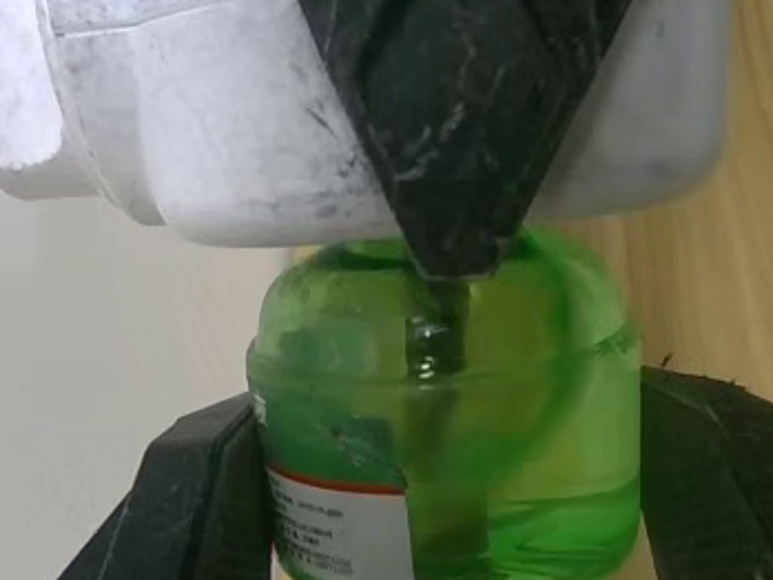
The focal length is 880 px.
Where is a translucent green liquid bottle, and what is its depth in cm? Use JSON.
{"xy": [448, 421], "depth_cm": 8.0}
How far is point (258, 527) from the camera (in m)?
0.09
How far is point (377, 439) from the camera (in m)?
0.08
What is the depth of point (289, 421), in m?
0.09
